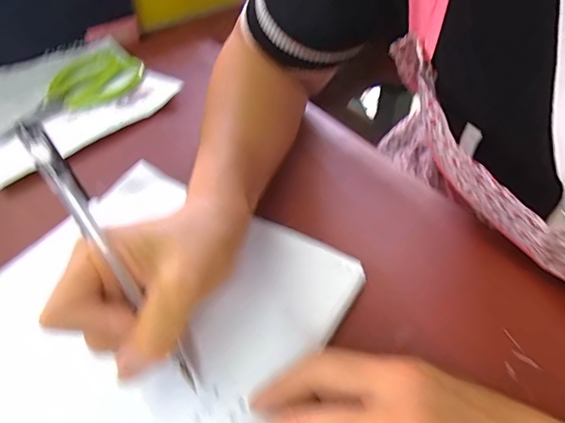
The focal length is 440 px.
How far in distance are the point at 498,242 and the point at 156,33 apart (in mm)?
517

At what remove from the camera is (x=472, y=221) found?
15.70 inches

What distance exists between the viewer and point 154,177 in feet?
1.233

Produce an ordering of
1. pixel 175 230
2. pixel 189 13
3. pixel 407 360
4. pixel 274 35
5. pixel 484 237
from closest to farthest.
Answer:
pixel 407 360 → pixel 175 230 → pixel 274 35 → pixel 484 237 → pixel 189 13

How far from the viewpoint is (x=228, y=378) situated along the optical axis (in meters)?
0.260

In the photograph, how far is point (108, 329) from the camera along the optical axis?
8.53 inches

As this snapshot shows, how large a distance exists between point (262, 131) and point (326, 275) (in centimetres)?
13.8

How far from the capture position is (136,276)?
232mm

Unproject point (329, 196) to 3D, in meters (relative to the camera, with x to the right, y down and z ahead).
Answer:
(0.040, -0.013, 0.388)

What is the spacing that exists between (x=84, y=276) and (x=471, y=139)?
220 mm

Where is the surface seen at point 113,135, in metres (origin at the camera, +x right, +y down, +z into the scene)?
(-0.168, -0.076, 0.434)

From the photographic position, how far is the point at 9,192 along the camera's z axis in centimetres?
38.1

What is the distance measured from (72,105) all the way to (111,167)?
11.6 cm

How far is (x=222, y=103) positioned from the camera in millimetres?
358

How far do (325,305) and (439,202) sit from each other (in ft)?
0.592

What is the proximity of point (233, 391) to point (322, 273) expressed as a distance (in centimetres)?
9.7

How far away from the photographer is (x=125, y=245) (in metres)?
0.230

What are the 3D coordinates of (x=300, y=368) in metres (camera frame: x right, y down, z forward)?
(0.009, 0.082, 0.233)

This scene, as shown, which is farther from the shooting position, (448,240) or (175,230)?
(448,240)

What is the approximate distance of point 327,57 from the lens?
13.96 inches

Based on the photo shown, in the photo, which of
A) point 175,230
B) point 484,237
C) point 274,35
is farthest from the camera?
point 484,237

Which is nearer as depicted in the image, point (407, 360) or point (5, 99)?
point (407, 360)

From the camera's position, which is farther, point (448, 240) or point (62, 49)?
point (62, 49)
